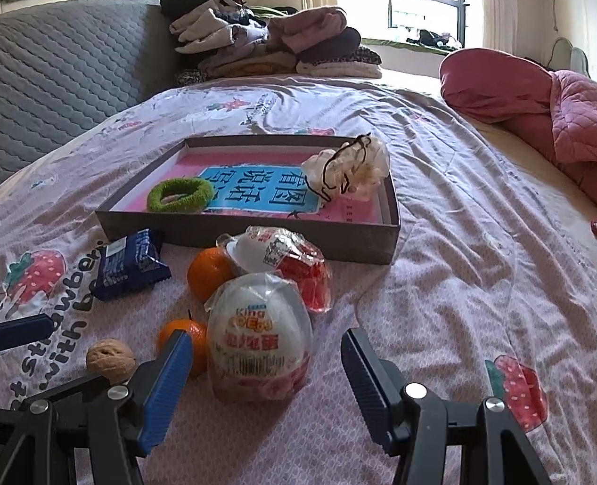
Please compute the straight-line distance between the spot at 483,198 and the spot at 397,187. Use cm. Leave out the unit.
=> 12.5
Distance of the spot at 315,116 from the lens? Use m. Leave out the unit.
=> 0.570
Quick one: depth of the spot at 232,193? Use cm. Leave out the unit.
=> 32.1
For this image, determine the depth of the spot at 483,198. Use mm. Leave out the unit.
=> 324
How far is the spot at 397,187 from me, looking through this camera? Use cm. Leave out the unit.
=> 33.9
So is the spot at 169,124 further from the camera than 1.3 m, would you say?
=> no
